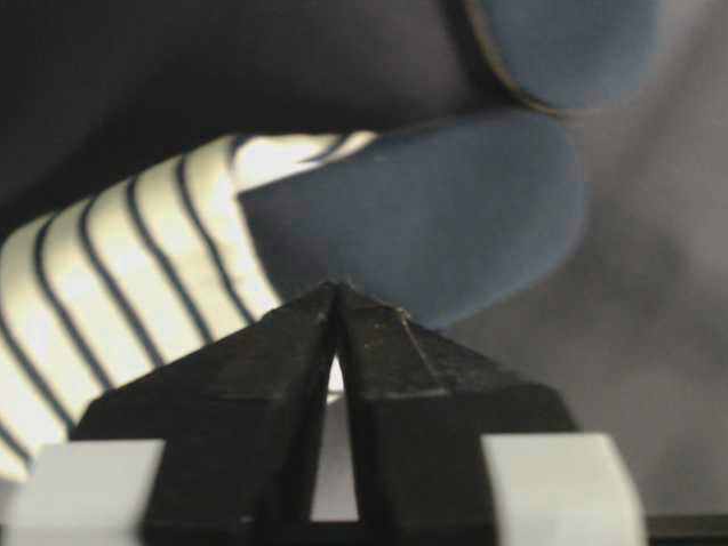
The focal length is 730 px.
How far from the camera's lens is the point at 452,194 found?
10.59 inches

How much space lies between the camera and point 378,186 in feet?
0.856

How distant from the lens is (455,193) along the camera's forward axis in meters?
0.269

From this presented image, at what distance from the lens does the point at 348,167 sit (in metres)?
0.258

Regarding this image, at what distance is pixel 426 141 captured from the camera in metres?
0.265

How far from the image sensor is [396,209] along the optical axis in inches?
10.37

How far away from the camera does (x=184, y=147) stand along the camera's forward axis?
275 mm

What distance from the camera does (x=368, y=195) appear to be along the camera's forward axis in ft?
0.853

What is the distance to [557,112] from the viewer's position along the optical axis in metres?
0.298
